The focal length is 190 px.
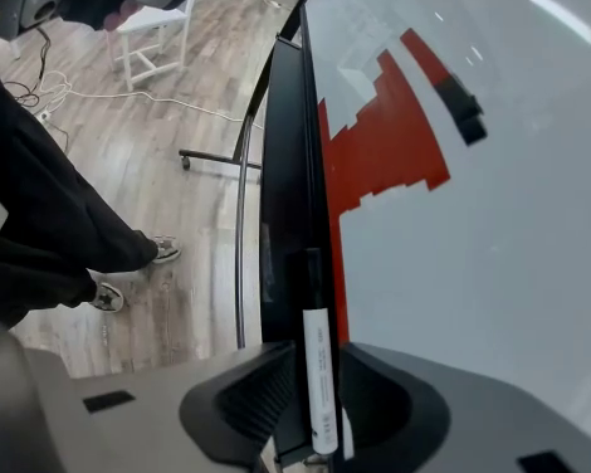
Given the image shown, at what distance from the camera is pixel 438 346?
5.9cm

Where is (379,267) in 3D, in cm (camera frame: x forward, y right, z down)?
(9.4, 4.4, 1.6)

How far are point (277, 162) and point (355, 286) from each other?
0.354ft

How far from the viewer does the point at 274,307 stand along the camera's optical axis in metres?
0.128

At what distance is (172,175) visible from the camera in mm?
908

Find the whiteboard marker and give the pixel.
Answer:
(320, 342)

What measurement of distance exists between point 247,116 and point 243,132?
0.320 feet

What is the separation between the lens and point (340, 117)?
0.138 metres

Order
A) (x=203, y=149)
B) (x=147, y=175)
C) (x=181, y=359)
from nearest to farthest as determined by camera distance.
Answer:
(x=181, y=359), (x=147, y=175), (x=203, y=149)

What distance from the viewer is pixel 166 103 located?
0.974 meters

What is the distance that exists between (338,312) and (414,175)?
3.75 inches

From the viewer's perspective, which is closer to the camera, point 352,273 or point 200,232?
point 352,273

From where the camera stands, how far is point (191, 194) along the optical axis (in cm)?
93.4

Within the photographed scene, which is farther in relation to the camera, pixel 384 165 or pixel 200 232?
pixel 200 232

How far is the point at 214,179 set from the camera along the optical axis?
3.301 feet

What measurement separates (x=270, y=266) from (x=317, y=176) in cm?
8.1

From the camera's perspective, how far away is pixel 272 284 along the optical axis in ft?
0.416

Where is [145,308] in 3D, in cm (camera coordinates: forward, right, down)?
(72.7, -69.6, 31.7)
